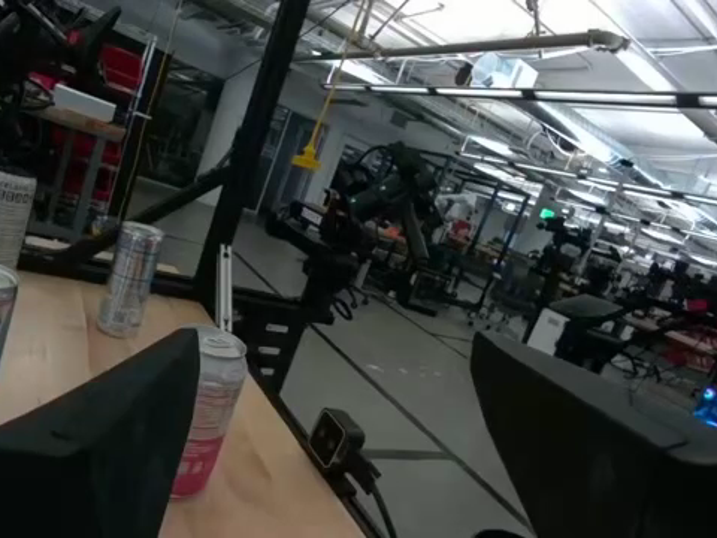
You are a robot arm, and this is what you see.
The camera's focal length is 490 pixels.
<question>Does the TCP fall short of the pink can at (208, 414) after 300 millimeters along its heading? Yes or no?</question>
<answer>No</answer>
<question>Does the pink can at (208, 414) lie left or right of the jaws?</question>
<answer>Confirmed: left.</answer>
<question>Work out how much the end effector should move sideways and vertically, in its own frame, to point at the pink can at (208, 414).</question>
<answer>It's 80 millimeters left and 160 millimeters down in the gripper's frame.</answer>
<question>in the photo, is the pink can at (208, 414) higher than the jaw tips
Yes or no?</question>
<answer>No.</answer>
